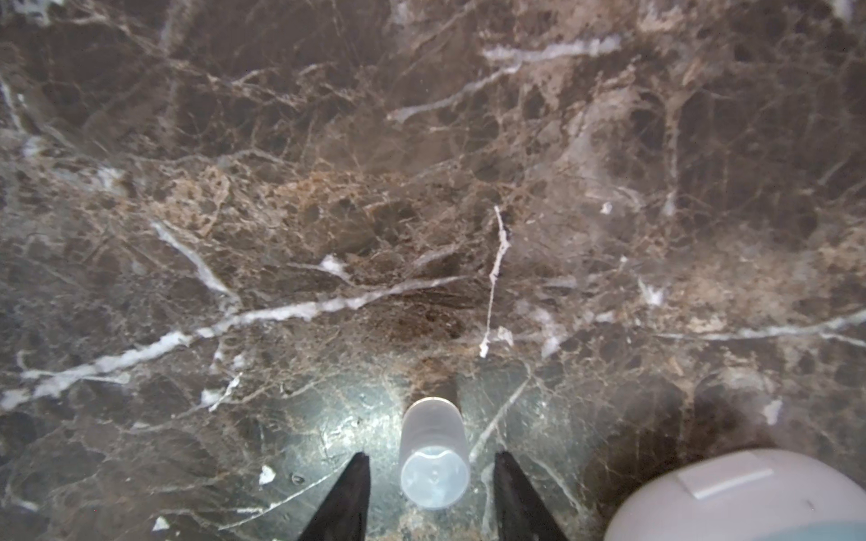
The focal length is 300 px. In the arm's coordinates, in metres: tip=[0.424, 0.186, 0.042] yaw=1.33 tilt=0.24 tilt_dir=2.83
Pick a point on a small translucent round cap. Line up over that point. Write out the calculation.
Small translucent round cap: pixel (434, 449)
Going straight down, the gripper lands at: (425, 387)
Gap right in the picture ≈ 0.003 m
Gap up in the picture ≈ -0.007 m
Picture right, in the arm's axes = (cos(yaw), sin(yaw)) = (cos(1.33), sin(1.33)) = (0.238, 0.971)
Picture up, in the arm's axes = (-sin(yaw), cos(yaw)) = (-0.971, 0.238)
Move = gap right × picture right + gap up × picture up = 0.003 × (0.238, 0.971) + (-0.007) × (-0.971, 0.238) = (0.008, 0.001) m
New position = tip + move = (0.424, 0.186) + (0.008, 0.001) = (0.432, 0.187) m
Length of the move = √(0.008² + 0.001²) = 0.008 m
Already lined up (within 0.02 m)? 0.008 < 0.02, so yes
